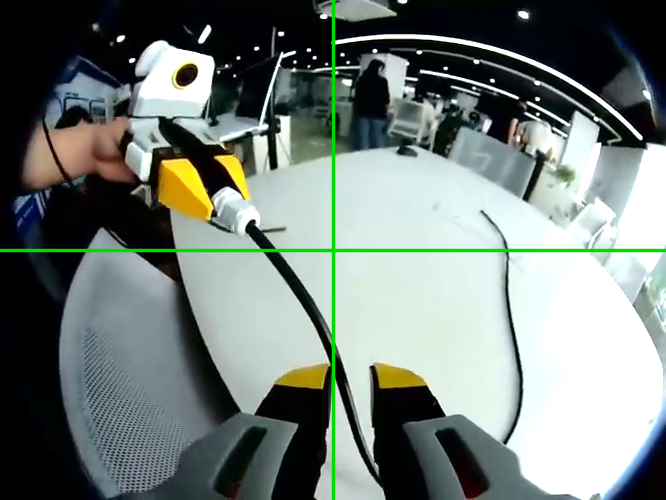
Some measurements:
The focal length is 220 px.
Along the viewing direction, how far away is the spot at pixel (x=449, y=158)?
The spot at pixel (x=449, y=158) lies at roughly 99.2 cm from the camera.
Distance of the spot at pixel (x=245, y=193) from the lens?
The estimated depth of the spot at pixel (x=245, y=193) from the camera is 12.9 cm.
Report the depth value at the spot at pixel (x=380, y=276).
The image puts the spot at pixel (x=380, y=276) at a depth of 35.2 cm.
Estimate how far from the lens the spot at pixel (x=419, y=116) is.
The scene depth at the spot at pixel (x=419, y=116) is 229.5 cm.
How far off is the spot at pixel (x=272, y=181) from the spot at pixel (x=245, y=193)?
The distance from the spot at pixel (x=245, y=193) to the spot at pixel (x=272, y=181) is 51.3 cm.
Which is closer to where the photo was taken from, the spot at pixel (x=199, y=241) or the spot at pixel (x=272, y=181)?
Between the spot at pixel (x=199, y=241) and the spot at pixel (x=272, y=181), the one that comes first in depth is the spot at pixel (x=199, y=241).
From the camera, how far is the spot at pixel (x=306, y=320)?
The image puts the spot at pixel (x=306, y=320) at a depth of 28.4 cm.
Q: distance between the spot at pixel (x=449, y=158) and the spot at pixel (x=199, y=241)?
The direct distance between the spot at pixel (x=449, y=158) and the spot at pixel (x=199, y=241) works out to 116.4 cm.
